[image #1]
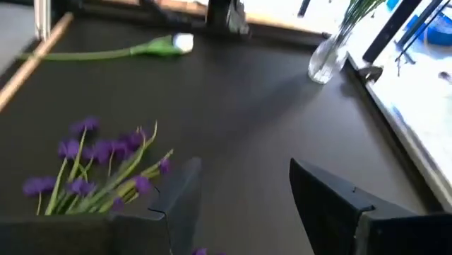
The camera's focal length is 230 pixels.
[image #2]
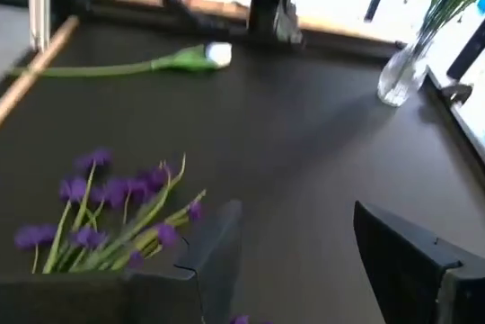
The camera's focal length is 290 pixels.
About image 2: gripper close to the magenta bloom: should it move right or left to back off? right
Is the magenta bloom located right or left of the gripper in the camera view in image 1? left
